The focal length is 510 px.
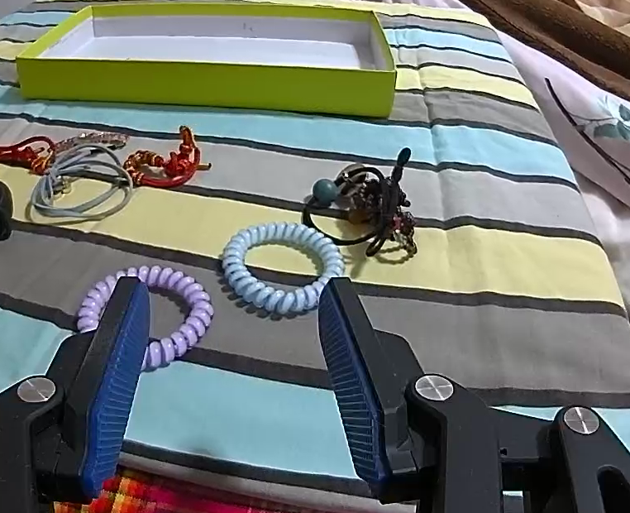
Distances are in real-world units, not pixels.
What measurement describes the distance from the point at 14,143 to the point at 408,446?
312 mm

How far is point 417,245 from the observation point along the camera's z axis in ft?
0.810

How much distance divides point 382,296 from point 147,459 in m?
0.118

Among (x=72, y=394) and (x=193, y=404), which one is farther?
(x=193, y=404)

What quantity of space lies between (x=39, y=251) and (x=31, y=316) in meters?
0.042

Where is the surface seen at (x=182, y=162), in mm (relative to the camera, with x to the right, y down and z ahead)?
(-73, -51, 271)

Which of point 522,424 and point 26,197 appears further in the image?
point 26,197

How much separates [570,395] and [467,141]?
0.186 meters

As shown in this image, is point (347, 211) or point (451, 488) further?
point (347, 211)

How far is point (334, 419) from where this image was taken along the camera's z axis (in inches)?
6.79

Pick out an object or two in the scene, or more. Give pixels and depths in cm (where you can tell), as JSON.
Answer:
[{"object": "lilac spiral hair tie", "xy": [148, 313]}, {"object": "striped bedspread", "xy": [466, 139], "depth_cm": 31.8}, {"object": "pale blue spiral hair tie", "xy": [282, 267]}, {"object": "lime-green shallow cardboard tray", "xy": [206, 89], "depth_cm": 32.2}]

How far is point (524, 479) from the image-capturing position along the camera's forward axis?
0.077m

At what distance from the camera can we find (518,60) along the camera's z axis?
0.548m

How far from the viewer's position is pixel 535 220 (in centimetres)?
26.2

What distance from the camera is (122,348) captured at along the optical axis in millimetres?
94

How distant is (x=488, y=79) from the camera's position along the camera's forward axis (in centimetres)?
39.4

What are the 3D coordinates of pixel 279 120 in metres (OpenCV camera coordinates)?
(-0.022, -0.089, 0.327)

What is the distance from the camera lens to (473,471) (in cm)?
6.8
